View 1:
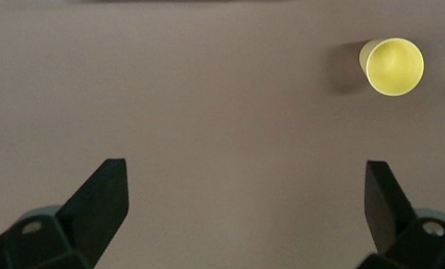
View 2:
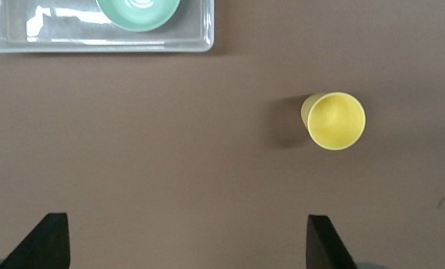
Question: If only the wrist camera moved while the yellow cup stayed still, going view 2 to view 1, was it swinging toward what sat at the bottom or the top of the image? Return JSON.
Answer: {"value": "the bottom"}

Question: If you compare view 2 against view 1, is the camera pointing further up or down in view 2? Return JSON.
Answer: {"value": "up"}

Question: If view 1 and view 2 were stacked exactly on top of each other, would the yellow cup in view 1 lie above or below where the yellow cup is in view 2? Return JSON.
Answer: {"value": "above"}

